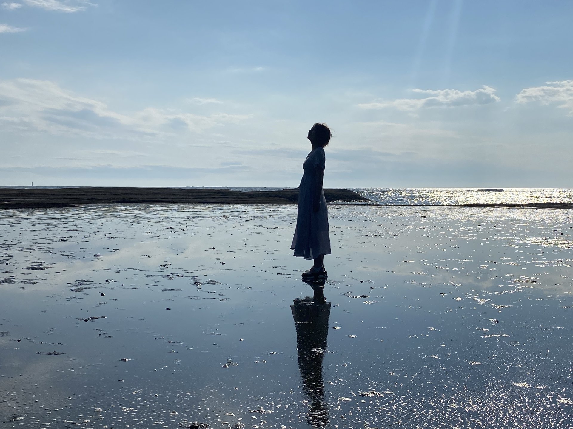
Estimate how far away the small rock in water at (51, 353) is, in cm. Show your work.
Opposite edges: (36, 353), (63, 353)
True size ~ 25.8 cm
Size in pixels = 63 - 36 = 27 px
Focal length ~ 460 px
Distance = focal length * true size / size in pixels = 460 * 25.8 / 27 = 439.6 cm
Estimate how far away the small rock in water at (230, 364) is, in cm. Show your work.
Opposite edges: (221, 366), (236, 363)
True size ~ 14.0 cm
Size in pixels = sqrt((236 - 221)**2 + (366 - 363)**2) = 15 px
Distance = focal length * true size / size in pixels = 460 * 14.0 / 15 = 429.3 cm
